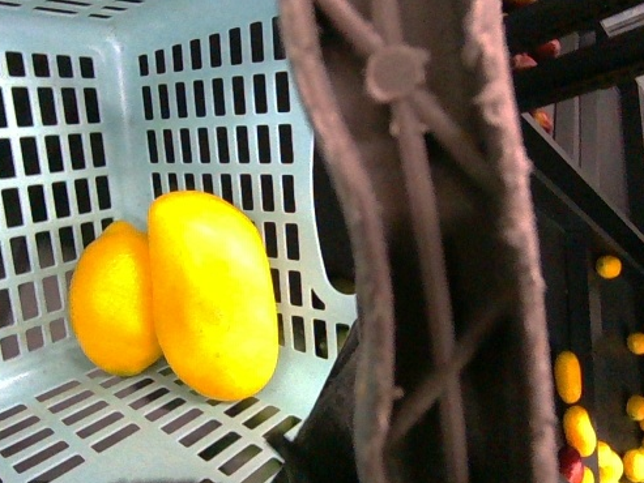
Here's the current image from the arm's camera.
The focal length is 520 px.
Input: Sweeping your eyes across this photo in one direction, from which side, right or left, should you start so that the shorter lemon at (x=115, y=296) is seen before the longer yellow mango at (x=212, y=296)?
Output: left
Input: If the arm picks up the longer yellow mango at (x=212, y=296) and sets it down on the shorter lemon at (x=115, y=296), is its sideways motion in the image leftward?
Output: yes
